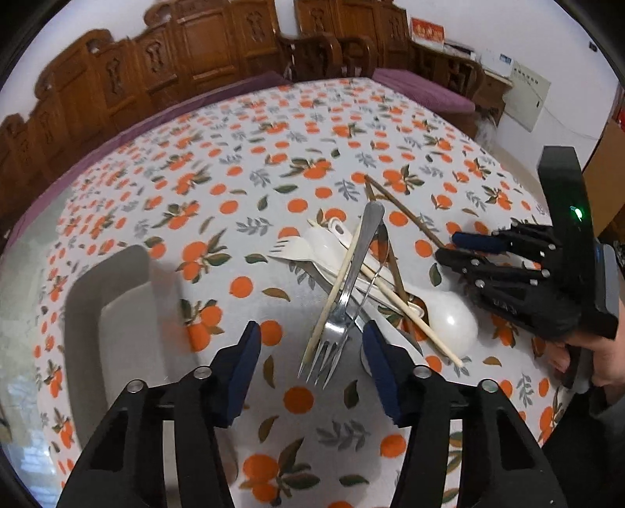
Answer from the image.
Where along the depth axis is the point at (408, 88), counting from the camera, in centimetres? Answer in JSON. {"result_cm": 71.4}
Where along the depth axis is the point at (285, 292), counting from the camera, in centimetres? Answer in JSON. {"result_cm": 20.1}
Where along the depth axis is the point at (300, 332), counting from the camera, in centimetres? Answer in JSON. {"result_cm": 18.3}
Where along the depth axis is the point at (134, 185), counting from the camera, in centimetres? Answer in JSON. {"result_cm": 29.8}
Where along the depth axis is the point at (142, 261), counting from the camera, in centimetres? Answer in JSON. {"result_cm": 17.7}
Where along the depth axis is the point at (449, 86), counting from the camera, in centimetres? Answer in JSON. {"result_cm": 84.9}
